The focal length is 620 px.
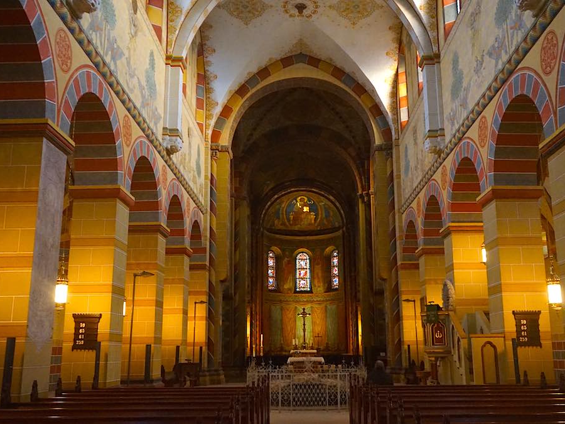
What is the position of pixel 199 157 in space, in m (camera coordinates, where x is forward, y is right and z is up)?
(17.76, -2.35, 1.56)

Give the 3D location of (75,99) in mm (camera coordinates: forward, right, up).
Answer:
(8202, -2705, 1470)

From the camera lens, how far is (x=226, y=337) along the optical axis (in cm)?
2258

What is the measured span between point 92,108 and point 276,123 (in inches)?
623

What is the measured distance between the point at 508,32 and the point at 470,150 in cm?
257

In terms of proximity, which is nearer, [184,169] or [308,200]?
[184,169]

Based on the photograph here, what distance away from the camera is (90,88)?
870cm

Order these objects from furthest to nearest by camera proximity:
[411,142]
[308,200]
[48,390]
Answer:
[308,200] → [411,142] → [48,390]

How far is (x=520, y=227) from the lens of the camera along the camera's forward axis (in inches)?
394

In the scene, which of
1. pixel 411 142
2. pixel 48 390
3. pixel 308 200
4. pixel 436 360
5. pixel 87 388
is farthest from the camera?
pixel 308 200

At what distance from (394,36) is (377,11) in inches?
41.3

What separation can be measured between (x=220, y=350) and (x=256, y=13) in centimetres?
982

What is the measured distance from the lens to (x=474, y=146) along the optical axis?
10.9m

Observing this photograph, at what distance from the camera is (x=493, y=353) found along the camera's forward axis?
10050 millimetres

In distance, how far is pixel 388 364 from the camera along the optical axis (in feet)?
61.7

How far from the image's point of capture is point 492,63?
9.92 metres

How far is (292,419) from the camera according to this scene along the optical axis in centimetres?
1115

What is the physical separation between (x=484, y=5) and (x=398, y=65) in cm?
756

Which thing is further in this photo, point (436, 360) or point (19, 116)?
point (436, 360)

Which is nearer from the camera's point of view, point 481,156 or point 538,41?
point 538,41

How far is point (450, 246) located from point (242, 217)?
538 inches

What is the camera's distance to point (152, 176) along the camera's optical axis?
12.3 metres

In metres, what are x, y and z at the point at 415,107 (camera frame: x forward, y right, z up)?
(15.76, 3.39, 2.66)
